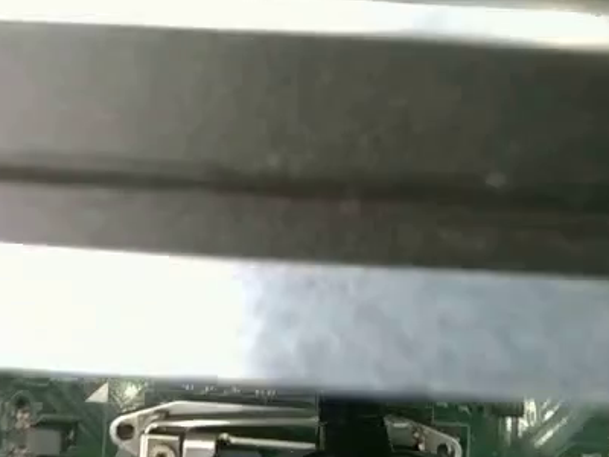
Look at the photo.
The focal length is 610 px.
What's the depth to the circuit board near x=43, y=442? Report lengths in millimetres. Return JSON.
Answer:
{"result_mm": 177}
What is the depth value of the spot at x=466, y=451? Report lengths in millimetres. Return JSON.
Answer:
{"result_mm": 180}
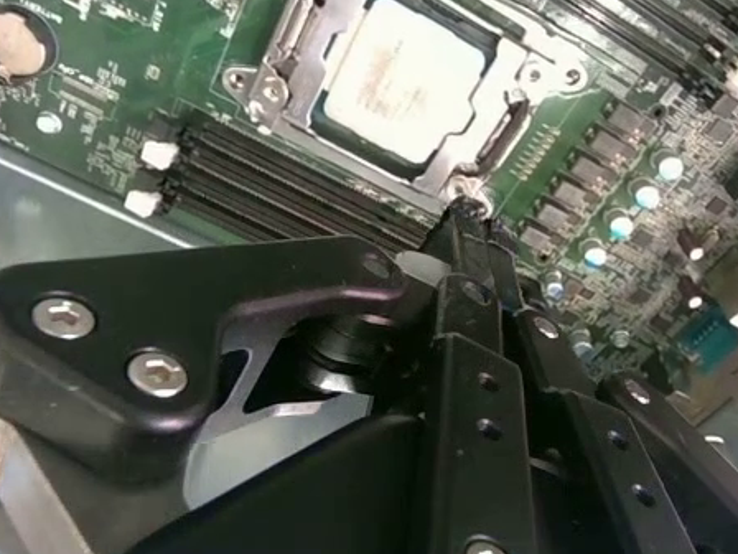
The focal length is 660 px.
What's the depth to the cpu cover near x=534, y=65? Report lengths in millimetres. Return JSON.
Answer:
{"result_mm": 199}
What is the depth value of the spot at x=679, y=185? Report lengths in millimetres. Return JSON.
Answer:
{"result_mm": 222}
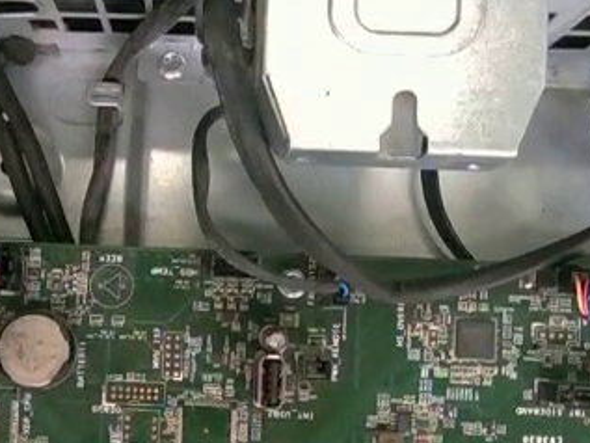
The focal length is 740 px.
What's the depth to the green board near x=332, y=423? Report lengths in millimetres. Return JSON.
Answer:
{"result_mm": 205}
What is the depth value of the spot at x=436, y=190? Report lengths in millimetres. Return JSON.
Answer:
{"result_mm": 220}
